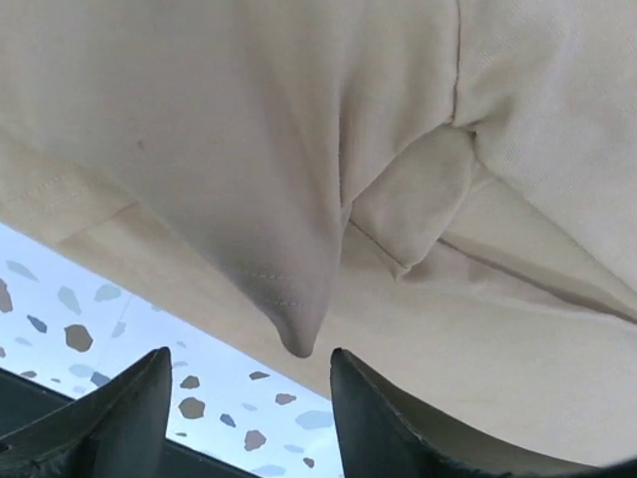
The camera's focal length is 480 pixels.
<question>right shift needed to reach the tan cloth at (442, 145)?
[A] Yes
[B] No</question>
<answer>[A] Yes</answer>
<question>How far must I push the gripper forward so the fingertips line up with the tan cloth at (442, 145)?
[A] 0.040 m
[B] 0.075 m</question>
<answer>[A] 0.040 m</answer>
